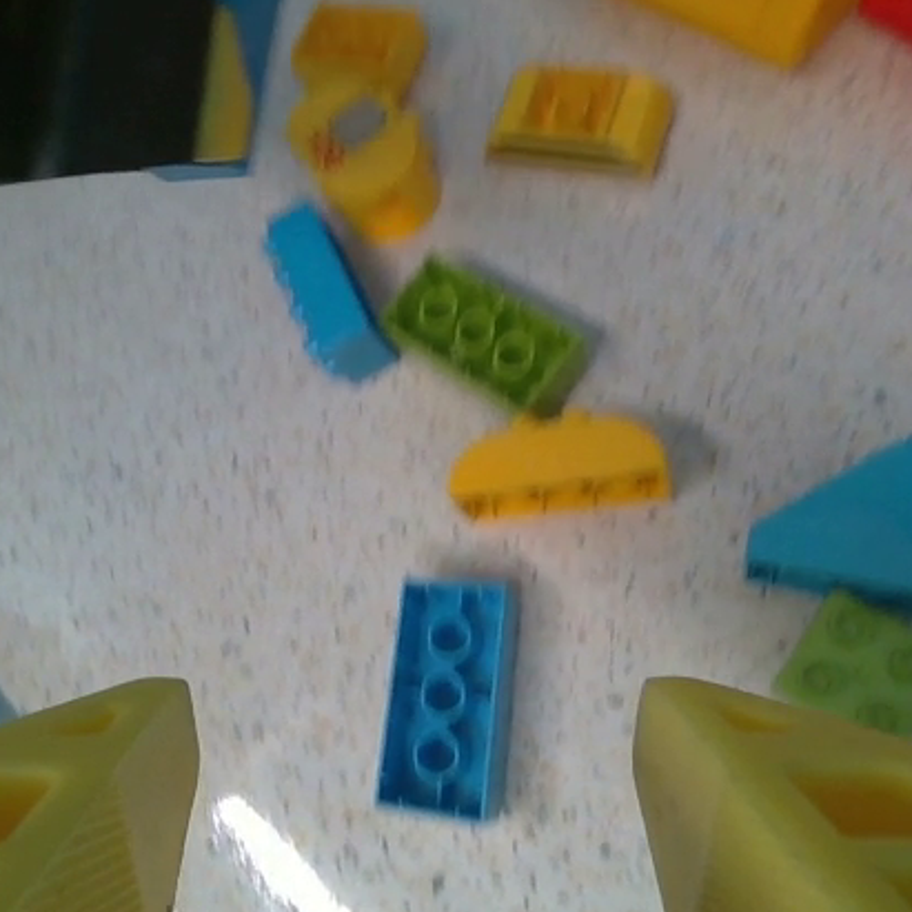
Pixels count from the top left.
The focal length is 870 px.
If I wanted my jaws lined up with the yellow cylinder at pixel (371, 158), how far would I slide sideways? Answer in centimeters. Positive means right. -1.3
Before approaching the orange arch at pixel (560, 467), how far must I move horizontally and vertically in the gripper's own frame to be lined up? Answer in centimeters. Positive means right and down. 4.3, 5.5
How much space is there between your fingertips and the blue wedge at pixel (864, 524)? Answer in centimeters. 17.0
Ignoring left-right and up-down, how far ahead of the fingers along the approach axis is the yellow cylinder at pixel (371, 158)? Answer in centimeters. 25.1
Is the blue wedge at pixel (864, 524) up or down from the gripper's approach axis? down
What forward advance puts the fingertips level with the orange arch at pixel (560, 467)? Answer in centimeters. 14.6
